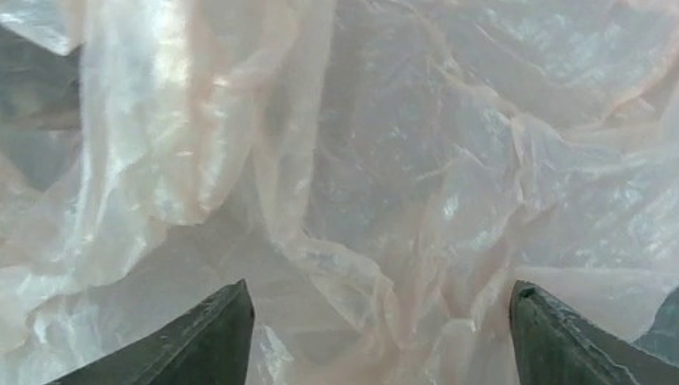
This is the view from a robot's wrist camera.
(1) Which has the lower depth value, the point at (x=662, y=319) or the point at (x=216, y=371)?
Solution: point at (x=216, y=371)
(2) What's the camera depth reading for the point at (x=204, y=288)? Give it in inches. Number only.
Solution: 7.3
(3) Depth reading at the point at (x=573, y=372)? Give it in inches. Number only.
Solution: 3.9
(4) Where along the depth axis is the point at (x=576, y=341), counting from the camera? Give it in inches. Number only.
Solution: 4.0
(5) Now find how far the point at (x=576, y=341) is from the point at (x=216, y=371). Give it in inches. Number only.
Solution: 2.6
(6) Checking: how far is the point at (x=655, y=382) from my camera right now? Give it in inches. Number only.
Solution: 3.2
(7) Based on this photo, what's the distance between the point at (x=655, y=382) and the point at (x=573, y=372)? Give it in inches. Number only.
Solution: 0.7
